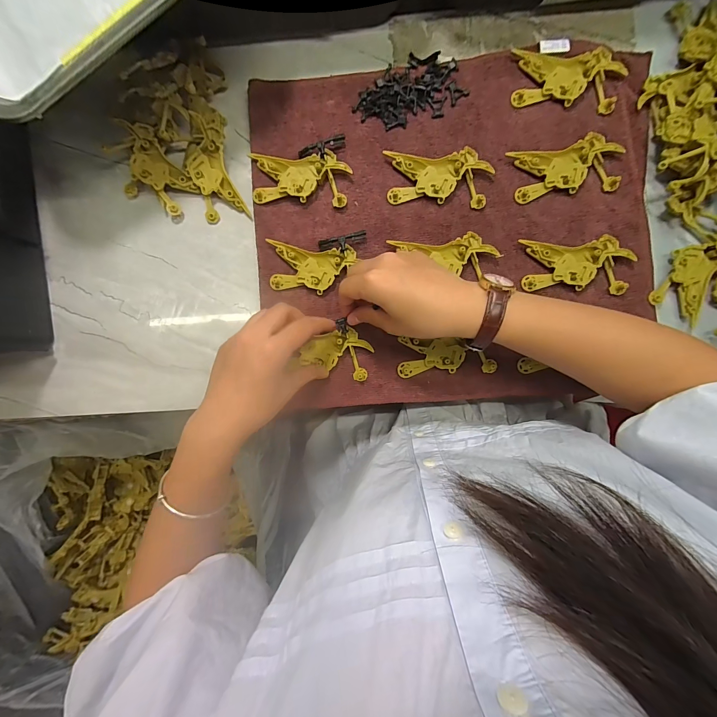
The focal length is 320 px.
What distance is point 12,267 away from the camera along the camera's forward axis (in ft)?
1.006

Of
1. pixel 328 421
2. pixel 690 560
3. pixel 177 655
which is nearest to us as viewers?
pixel 690 560

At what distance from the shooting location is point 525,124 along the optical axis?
1.055 ft

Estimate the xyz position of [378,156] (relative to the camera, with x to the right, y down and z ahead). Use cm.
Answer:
(2.0, -20.6, 32.8)

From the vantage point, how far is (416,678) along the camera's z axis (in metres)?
0.147

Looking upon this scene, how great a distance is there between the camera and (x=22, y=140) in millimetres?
337

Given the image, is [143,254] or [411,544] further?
[143,254]

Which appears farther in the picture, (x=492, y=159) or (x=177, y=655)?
(x=492, y=159)

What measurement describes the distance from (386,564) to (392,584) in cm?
1.1

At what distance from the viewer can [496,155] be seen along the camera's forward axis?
0.323 metres

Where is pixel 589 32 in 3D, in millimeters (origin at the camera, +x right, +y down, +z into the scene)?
(229, -322, 319)

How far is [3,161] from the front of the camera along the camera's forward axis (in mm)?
298

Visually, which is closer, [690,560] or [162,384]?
[690,560]

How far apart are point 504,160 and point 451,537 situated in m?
0.343

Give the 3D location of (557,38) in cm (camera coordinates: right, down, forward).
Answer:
(19.7, -31.7, 31.9)

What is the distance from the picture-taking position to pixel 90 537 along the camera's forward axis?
555mm

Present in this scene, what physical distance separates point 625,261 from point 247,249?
385mm

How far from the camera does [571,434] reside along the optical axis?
26.8 cm

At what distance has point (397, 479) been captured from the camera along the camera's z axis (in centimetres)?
26.5

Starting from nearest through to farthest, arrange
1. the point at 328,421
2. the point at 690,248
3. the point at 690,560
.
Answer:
1. the point at 690,560
2. the point at 690,248
3. the point at 328,421

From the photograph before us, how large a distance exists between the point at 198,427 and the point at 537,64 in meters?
0.457

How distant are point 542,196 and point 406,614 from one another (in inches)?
14.55

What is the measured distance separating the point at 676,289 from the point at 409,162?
0.291 metres
